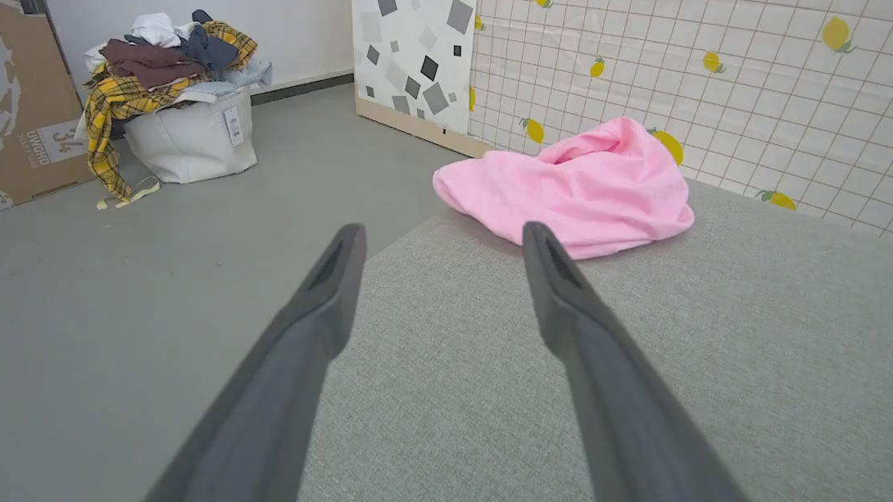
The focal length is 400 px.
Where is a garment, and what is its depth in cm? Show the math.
Position in the image: (568, 189)
Edges: (480, 221), (678, 169)
Size in pixels = sqrt((678 - 480)**2 + (221 - 169)**2) = 205 px
Physical size ~ 18.5 cm
Depth = focal length * physical size / size in pixels = 400 * 18.5 / 205 = 36.1 cm
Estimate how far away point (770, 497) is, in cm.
19.4
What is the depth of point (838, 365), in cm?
25.1
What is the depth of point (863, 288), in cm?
31.5
